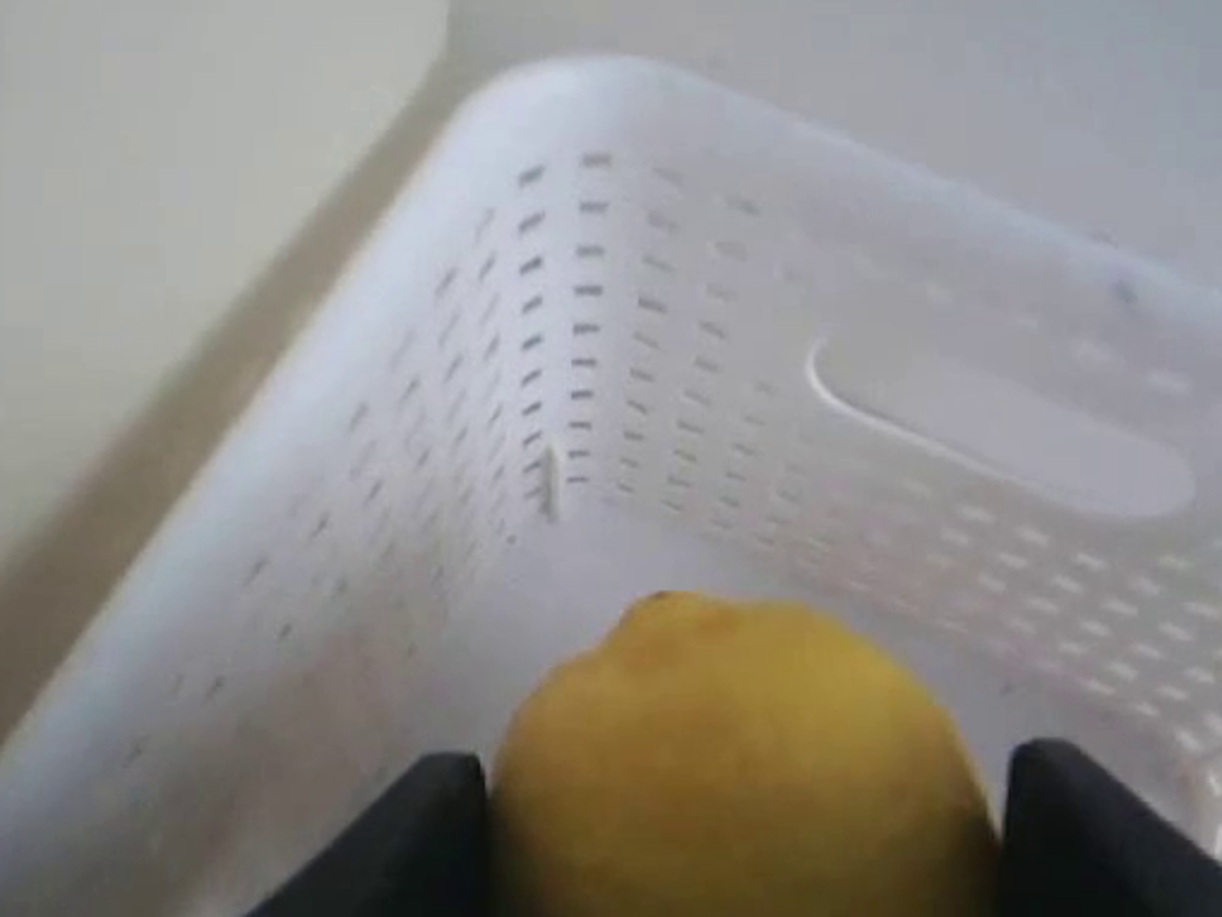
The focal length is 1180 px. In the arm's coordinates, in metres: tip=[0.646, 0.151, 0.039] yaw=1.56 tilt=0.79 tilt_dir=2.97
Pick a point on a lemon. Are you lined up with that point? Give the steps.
Lemon: at (750, 865)
Going straight down, the gripper lands at: (745, 837)
Error right in the picture ≈ -0.003 m
Error up in the picture ≈ -0.005 m
Picture right, in the arm's axes = (cos(yaw), sin(yaw)) = (cos(1.56), sin(1.56)) = (0.011, 1.000)
Picture up, in the arm's axes = (-sin(yaw), cos(yaw)) = (-1.000, 0.011)
Move = error right · picture right + error up · picture up = -0.003 · (0.011, 1.000) + (-0.005) · (-1.000, 0.011) = (0.005, -0.003) m
Goal = tip + move = (0.646, 0.151) + (0.005, -0.003) = (0.651, 0.148) m
Distance to move = √(0.005² + (-0.003)²) = 0.006 m
Lined up (within 0.02 m)? 0.006 < 0.02, so yes
